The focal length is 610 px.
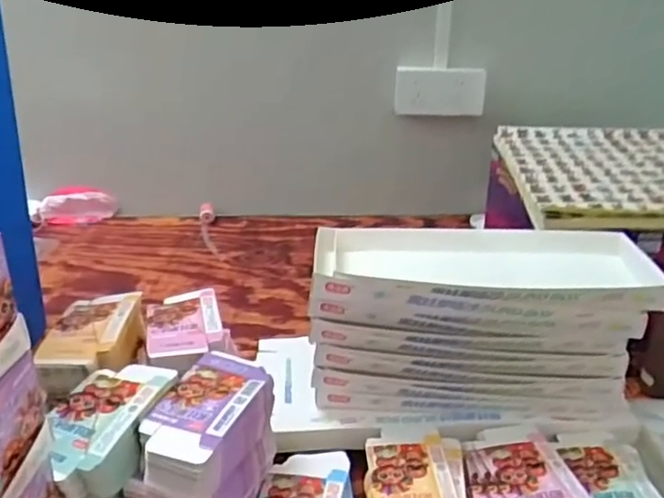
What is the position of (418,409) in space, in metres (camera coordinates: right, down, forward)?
(0.100, 0.187, 0.713)

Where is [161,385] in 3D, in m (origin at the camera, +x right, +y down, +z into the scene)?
(-0.165, 0.132, 0.583)

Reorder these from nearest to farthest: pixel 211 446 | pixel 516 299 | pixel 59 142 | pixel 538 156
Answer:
pixel 211 446 < pixel 516 299 < pixel 538 156 < pixel 59 142

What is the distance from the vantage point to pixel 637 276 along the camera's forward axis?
659mm

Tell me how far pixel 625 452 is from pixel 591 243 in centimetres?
23.5

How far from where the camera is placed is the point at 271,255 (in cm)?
117.9

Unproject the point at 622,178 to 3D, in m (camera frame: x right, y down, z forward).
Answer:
(0.423, -0.102, 0.913)

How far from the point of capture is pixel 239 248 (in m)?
1.212

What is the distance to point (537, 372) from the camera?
0.682m

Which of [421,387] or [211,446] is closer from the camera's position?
[211,446]

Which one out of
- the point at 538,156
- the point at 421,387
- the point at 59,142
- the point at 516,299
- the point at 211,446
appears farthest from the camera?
the point at 59,142

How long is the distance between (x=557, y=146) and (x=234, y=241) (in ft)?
2.074

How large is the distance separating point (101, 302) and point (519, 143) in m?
0.741

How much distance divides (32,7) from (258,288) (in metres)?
0.720

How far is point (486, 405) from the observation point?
2.310 feet

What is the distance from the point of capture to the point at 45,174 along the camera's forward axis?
4.290 ft

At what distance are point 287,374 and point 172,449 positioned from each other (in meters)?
0.271

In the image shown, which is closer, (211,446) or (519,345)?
(211,446)

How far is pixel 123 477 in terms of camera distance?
549 mm

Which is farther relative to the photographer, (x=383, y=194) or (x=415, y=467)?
(x=383, y=194)

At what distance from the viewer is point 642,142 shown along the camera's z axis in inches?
41.76

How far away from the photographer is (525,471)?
625 millimetres

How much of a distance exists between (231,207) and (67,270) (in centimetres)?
39.7
